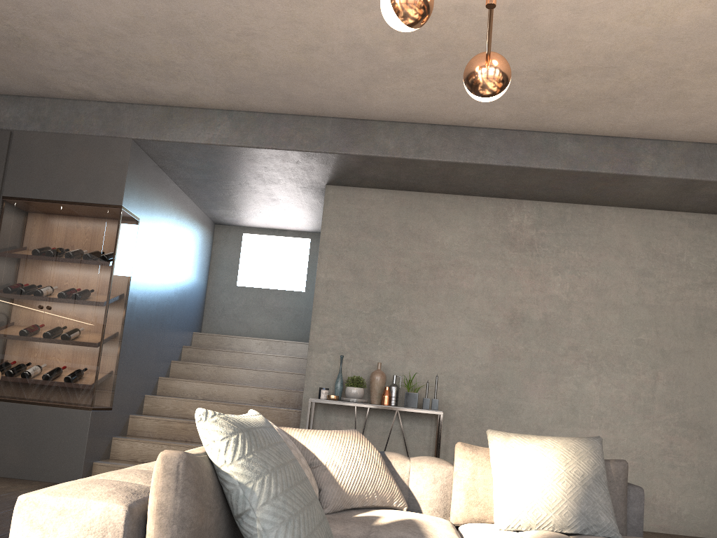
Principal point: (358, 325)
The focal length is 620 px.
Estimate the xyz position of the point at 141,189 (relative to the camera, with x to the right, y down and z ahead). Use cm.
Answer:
(-185, -116, 527)

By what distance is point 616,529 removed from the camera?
2.52 meters

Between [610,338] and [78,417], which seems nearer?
[78,417]

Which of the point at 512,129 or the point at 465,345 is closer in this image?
the point at 512,129

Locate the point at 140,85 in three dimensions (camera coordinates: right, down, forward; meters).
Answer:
(-1.67, -1.83, 4.73)

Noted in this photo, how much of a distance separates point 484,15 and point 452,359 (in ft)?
9.14

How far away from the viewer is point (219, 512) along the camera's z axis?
4.80 feet

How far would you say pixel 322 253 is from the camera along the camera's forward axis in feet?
18.2

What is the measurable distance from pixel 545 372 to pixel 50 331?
4070mm

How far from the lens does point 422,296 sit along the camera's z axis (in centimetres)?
546

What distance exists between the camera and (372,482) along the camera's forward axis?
2.66 metres

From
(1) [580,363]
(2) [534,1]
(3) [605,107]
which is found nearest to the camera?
(2) [534,1]

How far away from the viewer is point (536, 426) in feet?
17.3

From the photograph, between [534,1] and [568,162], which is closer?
[534,1]

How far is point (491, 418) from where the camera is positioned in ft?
17.4

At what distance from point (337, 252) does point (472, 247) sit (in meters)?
1.20

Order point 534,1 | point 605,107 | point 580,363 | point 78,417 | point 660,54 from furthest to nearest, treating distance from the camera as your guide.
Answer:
point 580,363 > point 78,417 > point 605,107 > point 660,54 > point 534,1

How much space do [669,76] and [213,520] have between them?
394 cm

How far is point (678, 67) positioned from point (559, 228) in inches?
72.0

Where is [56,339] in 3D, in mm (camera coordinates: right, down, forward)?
(-2363, 107, 4836)

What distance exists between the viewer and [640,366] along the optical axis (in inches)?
208

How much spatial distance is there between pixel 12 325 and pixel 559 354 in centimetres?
449

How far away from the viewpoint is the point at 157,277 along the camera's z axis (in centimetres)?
577
